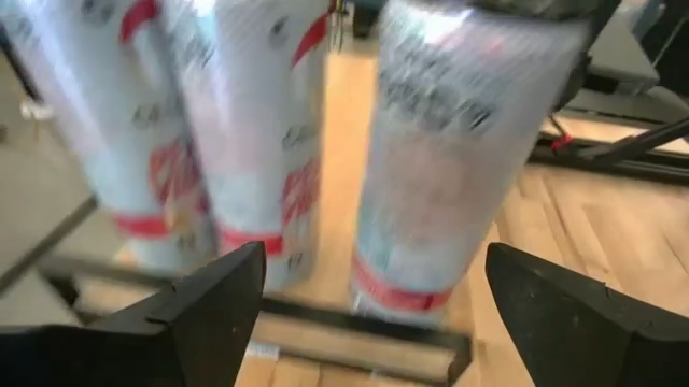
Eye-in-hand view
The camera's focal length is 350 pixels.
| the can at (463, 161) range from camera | 0.113 metres |
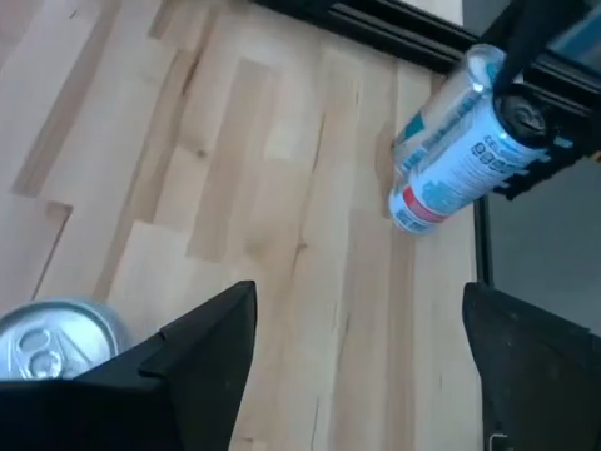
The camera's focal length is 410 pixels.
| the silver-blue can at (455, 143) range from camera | 0.297 metres |
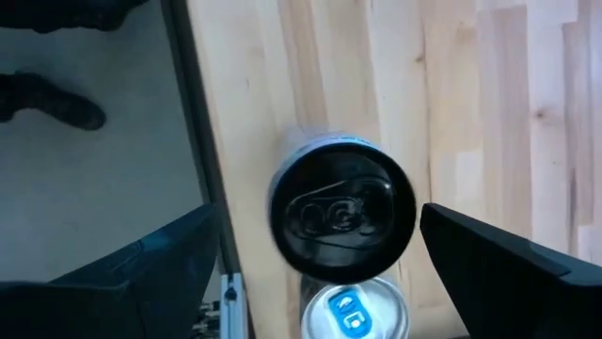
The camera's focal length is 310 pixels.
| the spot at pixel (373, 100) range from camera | 0.259 metres |
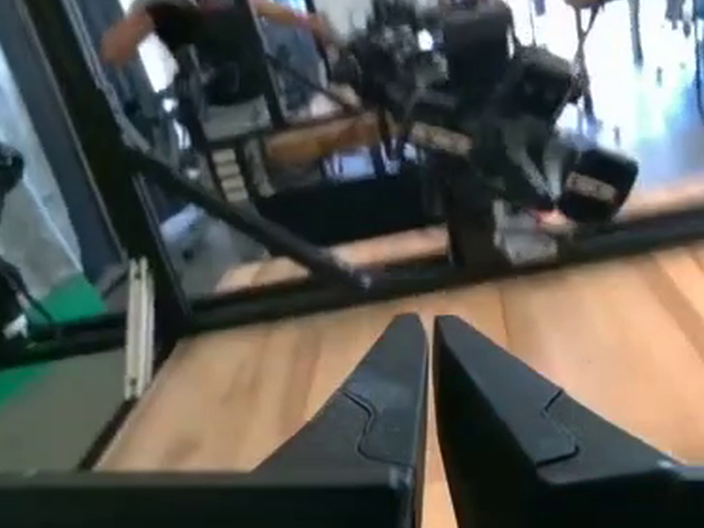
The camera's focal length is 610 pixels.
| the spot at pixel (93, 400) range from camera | 0.682 metres |
